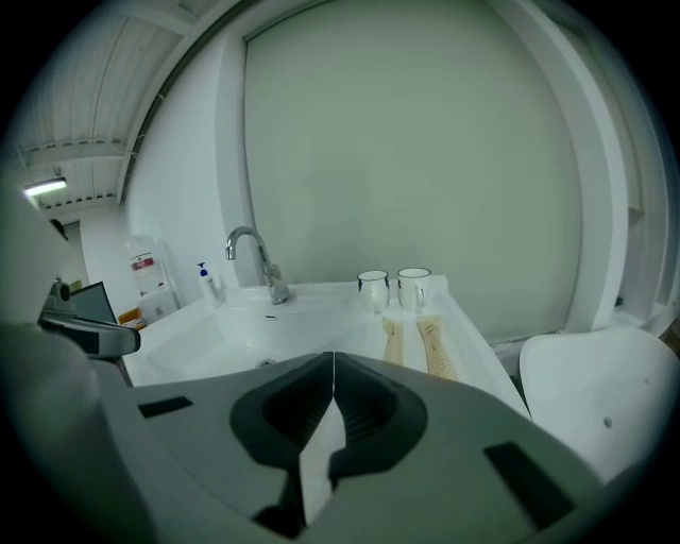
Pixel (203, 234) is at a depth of 0.619m.
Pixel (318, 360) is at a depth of 0.098m.
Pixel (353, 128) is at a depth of 0.461m.
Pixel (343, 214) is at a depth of 0.567m.
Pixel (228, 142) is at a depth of 0.529m.
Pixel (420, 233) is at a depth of 0.507m.
